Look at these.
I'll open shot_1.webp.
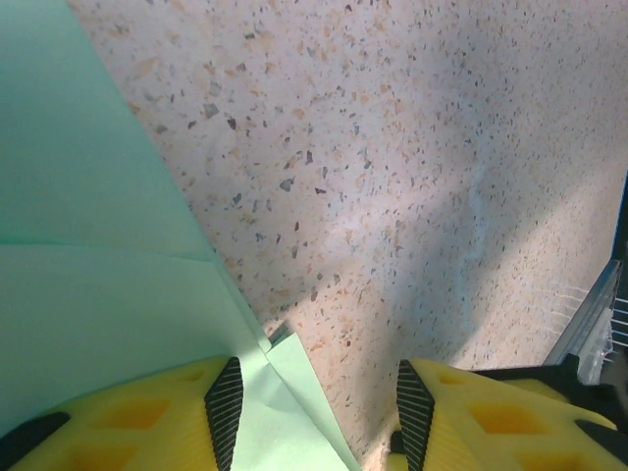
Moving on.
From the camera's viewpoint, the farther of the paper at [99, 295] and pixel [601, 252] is pixel [601, 252].
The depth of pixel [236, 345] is 9.5cm.
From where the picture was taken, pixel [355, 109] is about 10.9cm away.
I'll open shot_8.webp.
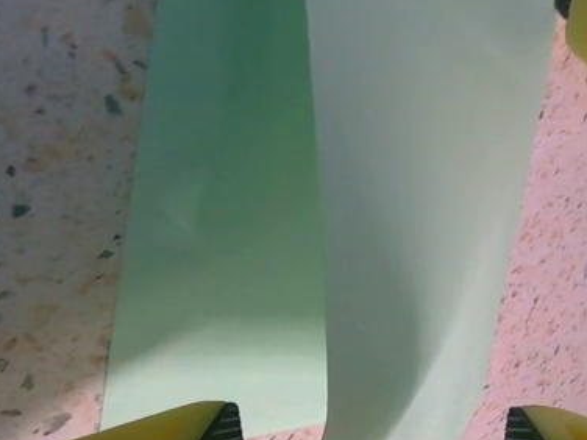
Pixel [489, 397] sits 18.7cm from the camera.
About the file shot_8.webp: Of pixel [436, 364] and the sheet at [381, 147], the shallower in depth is the sheet at [381, 147].
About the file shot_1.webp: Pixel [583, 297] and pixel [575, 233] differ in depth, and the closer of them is pixel [575, 233].
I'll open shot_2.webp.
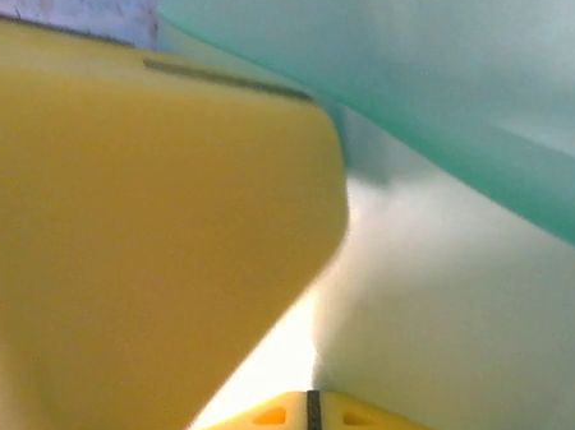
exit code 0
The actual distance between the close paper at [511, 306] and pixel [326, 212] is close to 3.0cm.
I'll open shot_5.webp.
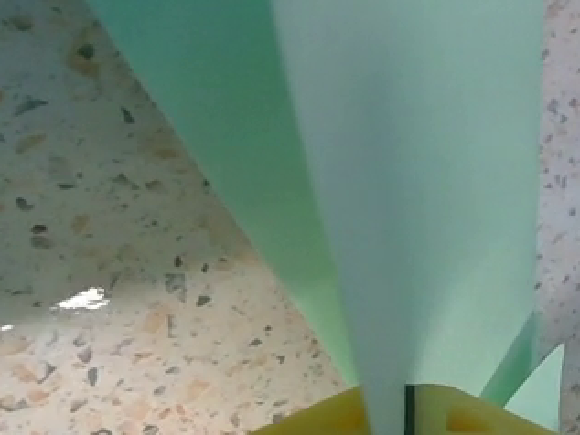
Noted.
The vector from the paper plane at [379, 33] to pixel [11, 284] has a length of 6.2cm.
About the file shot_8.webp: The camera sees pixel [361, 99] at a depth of 11.4cm.
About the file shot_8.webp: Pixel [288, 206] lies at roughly 11.4cm from the camera.
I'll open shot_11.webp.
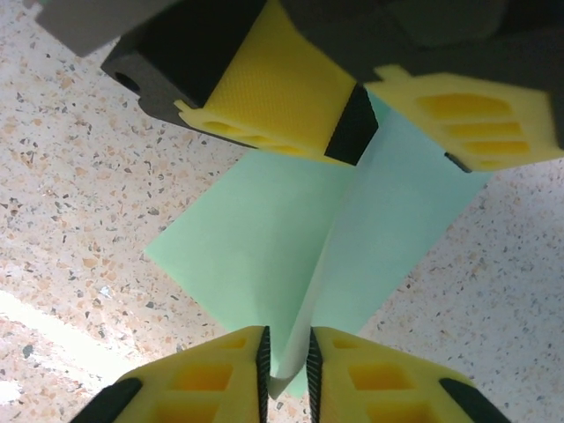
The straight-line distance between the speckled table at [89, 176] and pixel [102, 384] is 8.7cm.
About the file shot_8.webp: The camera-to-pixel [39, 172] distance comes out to 8.8cm.
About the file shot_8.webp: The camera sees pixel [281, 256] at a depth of 11.8cm.
